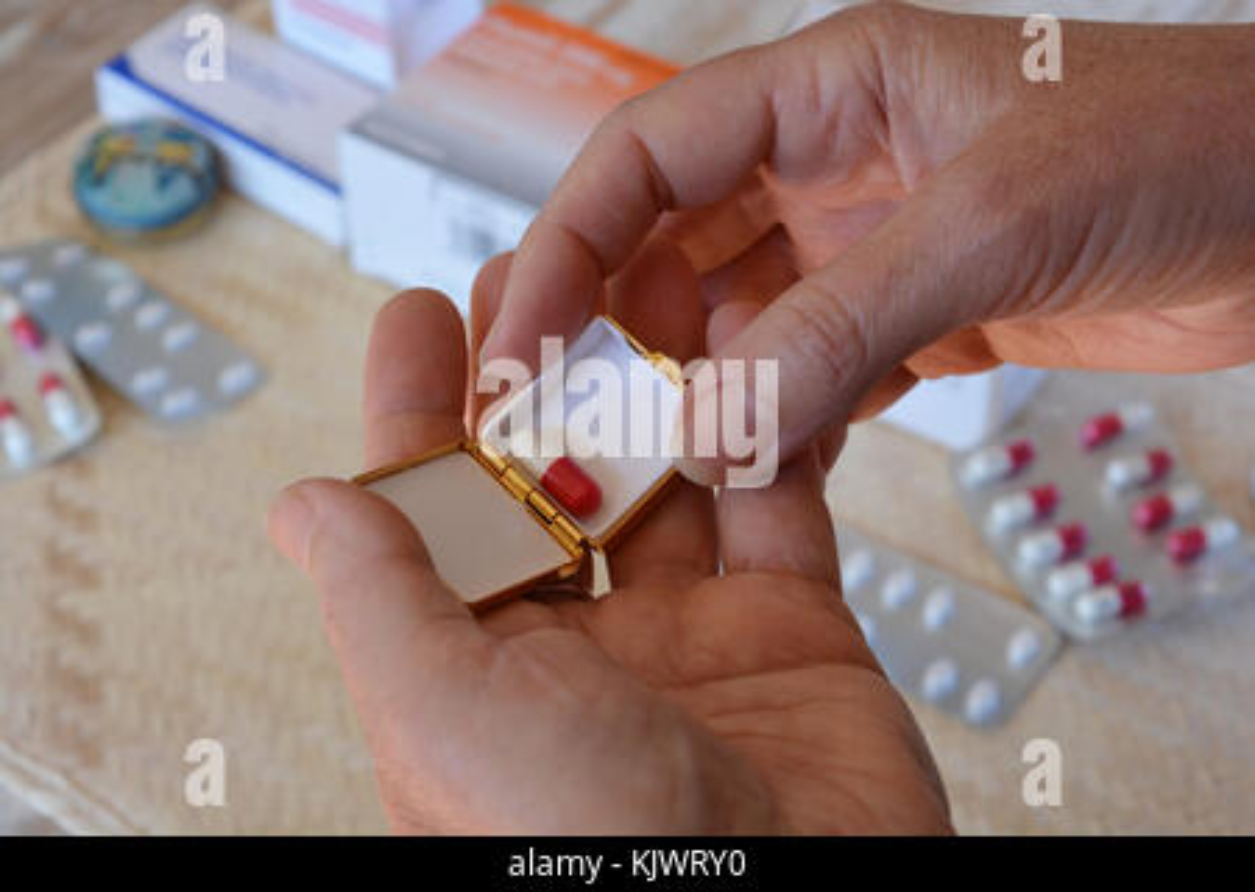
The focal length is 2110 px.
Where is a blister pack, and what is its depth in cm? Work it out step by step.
Pixel: (944, 634)
Edge pixels: (838, 539), (1030, 689)
Span in pixels = sqrt((1030 - 838)^2 + (689 - 539)^2) = 244 px
Physical span ≈ 6.7 cm
Depth = focal length * physical span / span in pixels = 2110 * 6.7 / 244 = 57.9 cm
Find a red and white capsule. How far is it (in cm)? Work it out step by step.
Pixel: (1111, 603)
Edge pixels: (1075, 611), (1147, 595)
Span in pixels = sqrt((1147 - 1075)^2 + (611 - 595)^2) = 74 px
Physical span ≈ 2.0 cm
Depth = focal length * physical span / span in pixels = 2110 * 2.0 / 74 = 57.0 cm
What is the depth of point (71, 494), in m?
0.610
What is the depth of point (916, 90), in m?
0.511
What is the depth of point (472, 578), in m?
0.471
